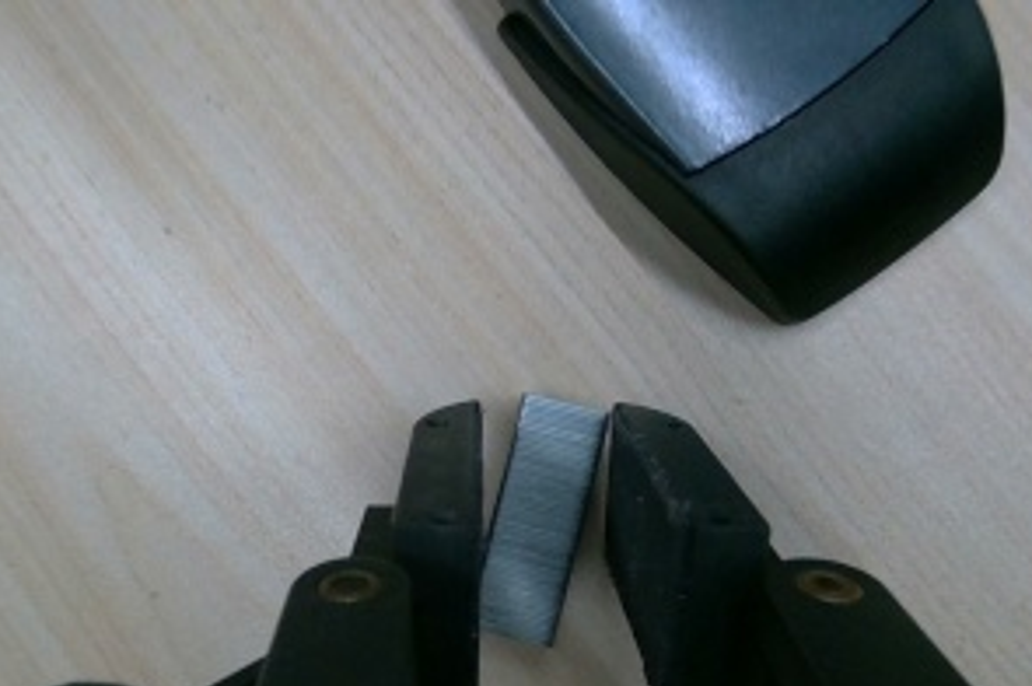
What is the length of the staple strip @ [540, 516] at its widest or tallest, whichever is longer in mm?
=> around 30 mm
